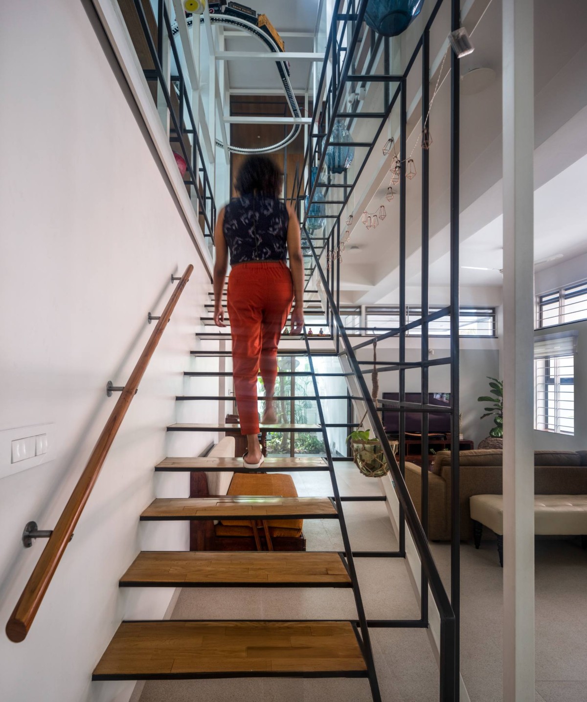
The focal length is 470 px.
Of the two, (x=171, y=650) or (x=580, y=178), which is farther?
(x=580, y=178)

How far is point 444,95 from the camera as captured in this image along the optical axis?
241cm

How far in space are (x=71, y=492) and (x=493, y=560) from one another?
3.59 m

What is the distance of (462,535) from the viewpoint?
4.23m

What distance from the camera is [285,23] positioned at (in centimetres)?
620

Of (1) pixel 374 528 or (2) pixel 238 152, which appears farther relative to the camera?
(2) pixel 238 152

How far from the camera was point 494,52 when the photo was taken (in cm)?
214

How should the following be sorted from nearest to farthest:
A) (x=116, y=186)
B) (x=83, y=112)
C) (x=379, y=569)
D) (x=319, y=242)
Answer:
(x=83, y=112)
(x=116, y=186)
(x=379, y=569)
(x=319, y=242)

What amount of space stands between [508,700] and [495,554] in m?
2.90

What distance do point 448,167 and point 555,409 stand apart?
5.58 m

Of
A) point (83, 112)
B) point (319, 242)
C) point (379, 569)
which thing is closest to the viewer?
point (83, 112)

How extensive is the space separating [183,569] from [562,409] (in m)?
7.05

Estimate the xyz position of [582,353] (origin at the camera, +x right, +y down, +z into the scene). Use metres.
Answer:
(4.17, 0.03, 6.75)

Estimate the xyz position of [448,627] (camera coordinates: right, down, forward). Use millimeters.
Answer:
(343, 612, 1033)

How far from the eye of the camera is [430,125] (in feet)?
9.36

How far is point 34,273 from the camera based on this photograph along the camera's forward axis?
1.16m

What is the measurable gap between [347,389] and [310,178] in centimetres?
191

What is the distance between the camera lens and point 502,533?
3723mm

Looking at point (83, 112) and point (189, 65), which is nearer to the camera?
point (83, 112)

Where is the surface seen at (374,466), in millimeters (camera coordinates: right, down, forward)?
(365, 522, 2113)

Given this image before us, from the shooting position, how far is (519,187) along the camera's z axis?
55.4 inches

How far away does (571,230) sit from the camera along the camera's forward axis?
577 centimetres

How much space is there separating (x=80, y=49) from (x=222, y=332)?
358 cm
